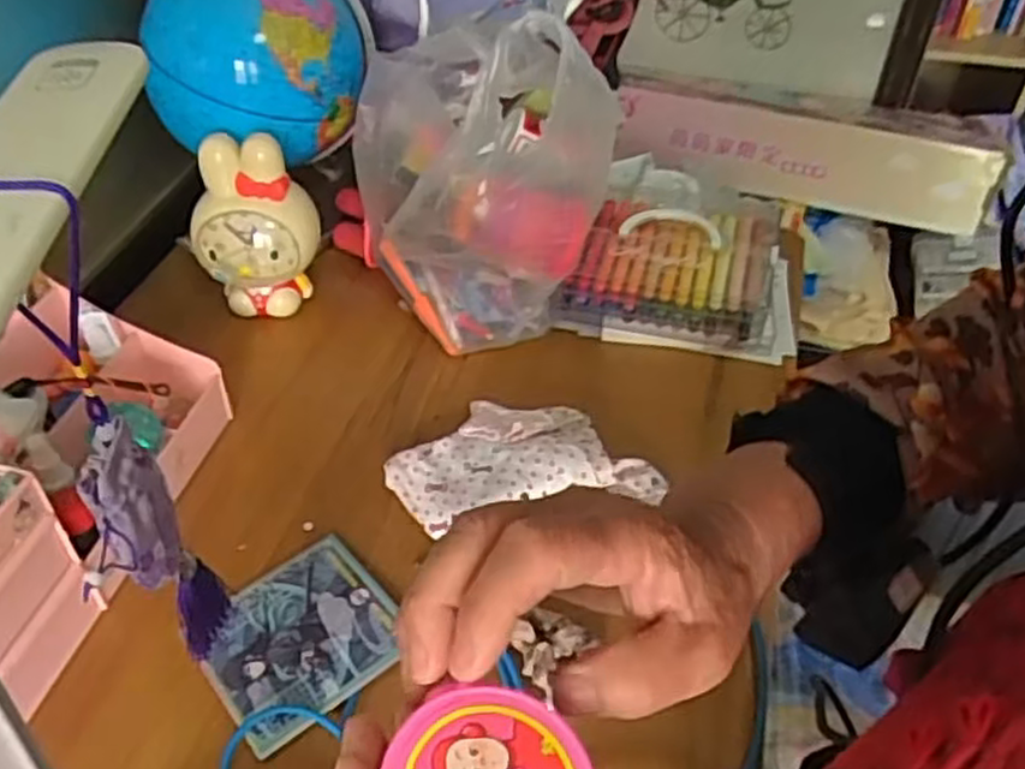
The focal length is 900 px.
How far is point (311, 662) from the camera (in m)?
0.667
